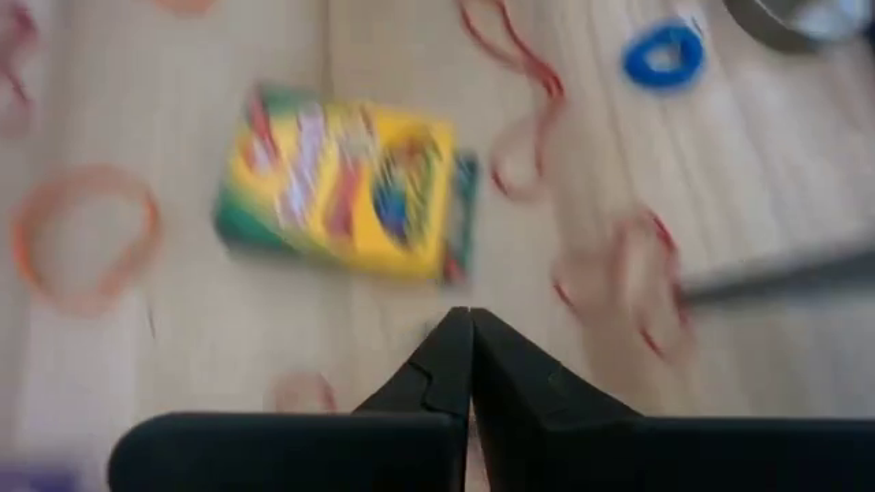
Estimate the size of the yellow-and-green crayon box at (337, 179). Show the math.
Real size ≈ 9.7 cm
Opposite edges: (230, 157), (449, 203)
Apparent size = sqrt((449 - 230)^2 + (203 - 157)^2) = 224 px
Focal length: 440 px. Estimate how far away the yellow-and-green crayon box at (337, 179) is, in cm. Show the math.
Distance = focal length * real size / apparent size = 440 * 9.7 / 224 = 19.1 cm
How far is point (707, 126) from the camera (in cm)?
27.5
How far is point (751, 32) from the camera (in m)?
0.304
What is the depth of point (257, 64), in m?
0.236
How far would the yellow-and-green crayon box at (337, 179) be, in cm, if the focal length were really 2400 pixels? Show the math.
Distance = focal length * real size / apparent size = 2400 * 9.7 / 224 = 103.9 cm
